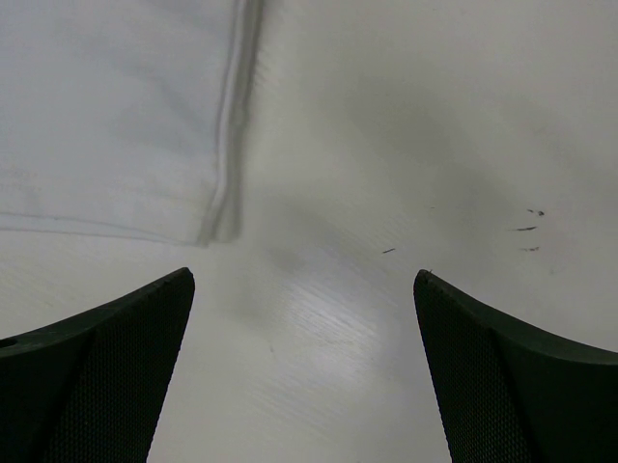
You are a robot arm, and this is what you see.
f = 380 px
**Question:** depth from camera for the spot at x=226, y=321
Options: 9.1 inches | 6.0 inches
**Answer:** 9.1 inches

**Question:** Estimate how far from the lens the spot at x=194, y=435 is.
Options: 10.3 inches | 19.4 inches | 36.3 inches | 5.5 inches
**Answer:** 10.3 inches

**Question:** how far away is the spot at x=226, y=321 from the spot at x=329, y=422
Options: 9.1 inches | 4.2 inches | 1.9 inches | 19.8 inches
**Answer:** 4.2 inches

**Question:** How far back from the lens is the spot at x=448, y=31?
Options: 5.0 inches | 10.3 inches | 7.2 inches | 14.8 inches
**Answer:** 7.2 inches

**Question:** please estimate depth for the spot at x=491, y=195
Options: 8.3 inches | 5.0 inches
**Answer:** 8.3 inches

**Question:** Which is the more faraway one, the spot at x=231, y=289 or the spot at x=329, y=422?
Options: the spot at x=231, y=289 | the spot at x=329, y=422
**Answer:** the spot at x=329, y=422

